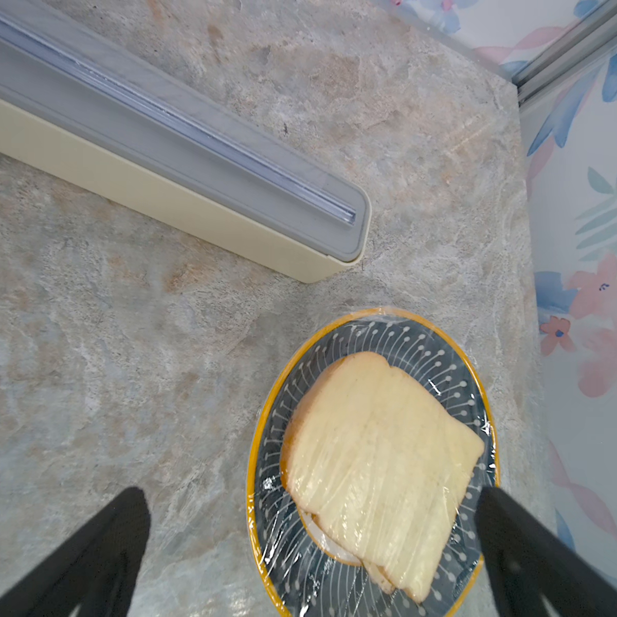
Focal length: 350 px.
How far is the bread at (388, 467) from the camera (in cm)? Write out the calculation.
Real size ≈ 12.4 cm
Opposite edges: (328, 535), (443, 408)
Size in pixels = √((443 - 328)² + (535 - 408)²) = 171 px
Distance from the camera = focal length × real size / size in pixels = 350 × 12.4 / 171 = 25.4 cm
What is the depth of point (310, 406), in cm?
22.5
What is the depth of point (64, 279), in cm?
20.6
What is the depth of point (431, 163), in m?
0.385
